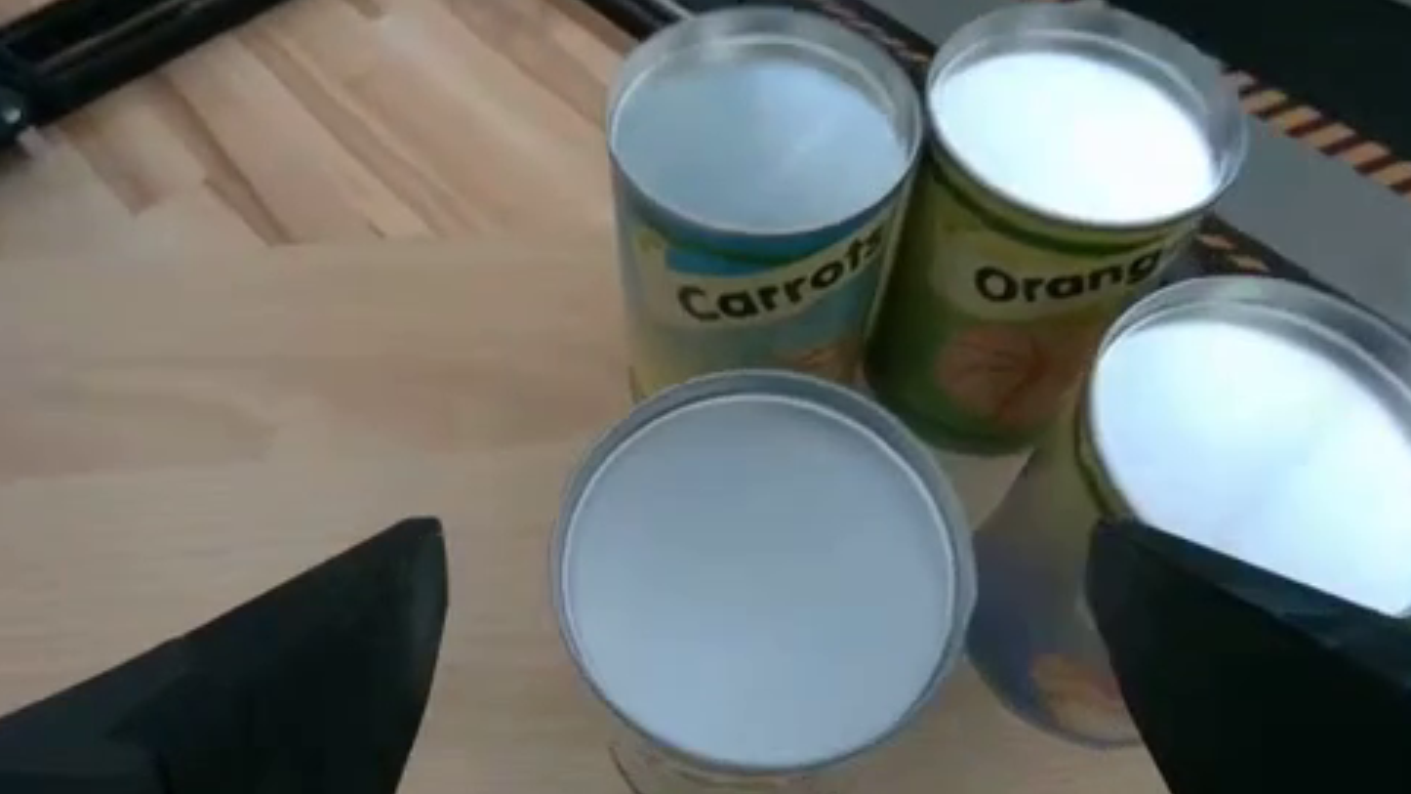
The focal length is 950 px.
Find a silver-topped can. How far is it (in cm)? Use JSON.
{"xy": [762, 104], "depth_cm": 21.1}
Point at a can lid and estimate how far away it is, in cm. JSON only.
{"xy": [1295, 446], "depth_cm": 17.1}
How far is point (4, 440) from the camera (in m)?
0.277
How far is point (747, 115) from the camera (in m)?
0.209
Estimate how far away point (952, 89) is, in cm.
21.1
